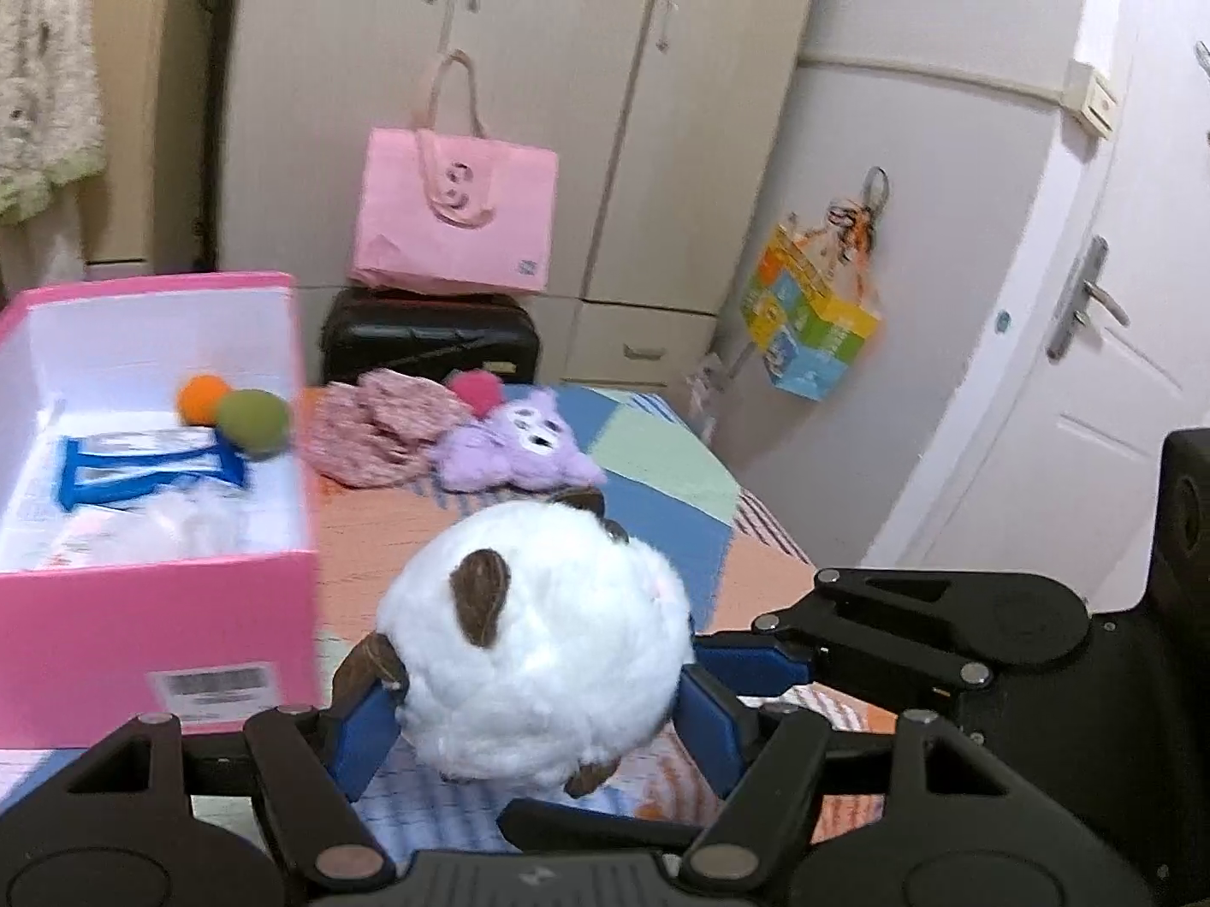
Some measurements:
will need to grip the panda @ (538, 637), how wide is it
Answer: 6.8 centimetres.
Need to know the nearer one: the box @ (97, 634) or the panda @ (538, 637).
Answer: The panda.
